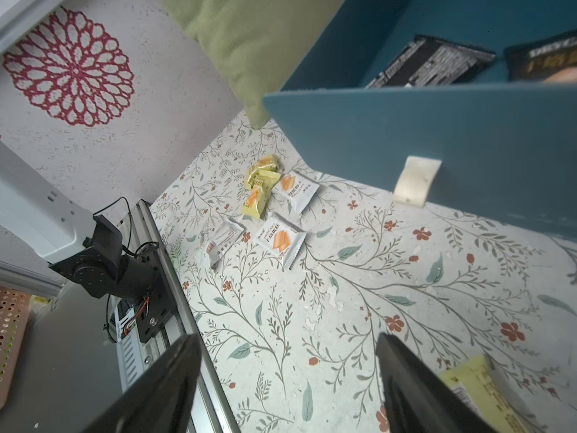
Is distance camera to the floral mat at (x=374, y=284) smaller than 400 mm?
Yes

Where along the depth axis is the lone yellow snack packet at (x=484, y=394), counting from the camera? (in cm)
Depth: 18.0 cm.

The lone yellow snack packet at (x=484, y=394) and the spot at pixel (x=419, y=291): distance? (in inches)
Estimated: 3.3 in.

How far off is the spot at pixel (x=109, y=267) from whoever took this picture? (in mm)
The spot at pixel (x=109, y=267) sits about 357 mm away.

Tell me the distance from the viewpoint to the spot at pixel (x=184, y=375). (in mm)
Its depth is about 87 mm.

